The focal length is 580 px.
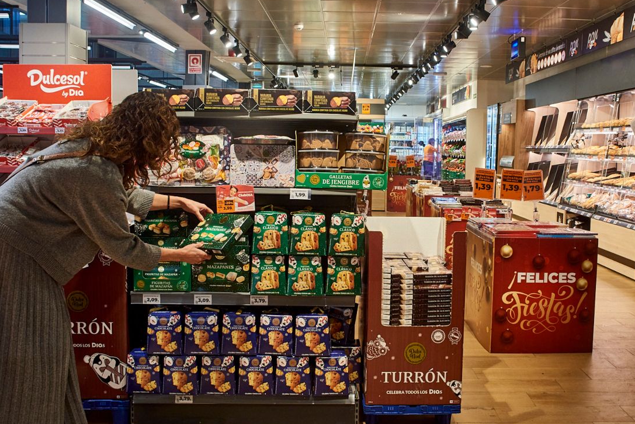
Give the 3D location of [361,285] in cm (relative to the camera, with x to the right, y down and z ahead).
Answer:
(25, 41, 323)

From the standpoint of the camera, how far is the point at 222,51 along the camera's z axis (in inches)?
548

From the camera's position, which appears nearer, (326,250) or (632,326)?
(326,250)

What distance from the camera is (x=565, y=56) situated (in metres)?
8.73

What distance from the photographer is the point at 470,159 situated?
50.9 ft

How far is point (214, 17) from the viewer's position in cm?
990

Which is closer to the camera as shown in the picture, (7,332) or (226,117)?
(7,332)

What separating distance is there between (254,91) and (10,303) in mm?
1631

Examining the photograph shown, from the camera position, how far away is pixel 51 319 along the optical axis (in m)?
2.38

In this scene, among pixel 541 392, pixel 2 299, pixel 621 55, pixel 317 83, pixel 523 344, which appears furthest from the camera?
pixel 317 83

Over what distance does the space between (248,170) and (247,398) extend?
119 centimetres

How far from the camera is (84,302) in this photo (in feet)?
9.95

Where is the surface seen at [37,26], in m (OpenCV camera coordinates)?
(-3.20, -2.13, 6.77)

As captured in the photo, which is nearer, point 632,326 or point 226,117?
point 226,117

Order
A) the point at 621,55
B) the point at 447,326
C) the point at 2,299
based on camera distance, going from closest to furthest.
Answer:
the point at 2,299, the point at 447,326, the point at 621,55

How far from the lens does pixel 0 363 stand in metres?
2.32

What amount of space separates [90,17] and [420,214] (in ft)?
24.2

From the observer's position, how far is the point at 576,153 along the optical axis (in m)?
8.98

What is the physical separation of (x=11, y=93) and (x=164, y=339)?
11.5 feet

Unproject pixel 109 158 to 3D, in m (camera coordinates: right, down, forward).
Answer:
(-0.84, -0.22, 2.39)

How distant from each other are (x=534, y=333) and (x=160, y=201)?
2.89 metres

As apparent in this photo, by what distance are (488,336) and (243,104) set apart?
2547 mm

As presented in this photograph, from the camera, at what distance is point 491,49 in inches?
453
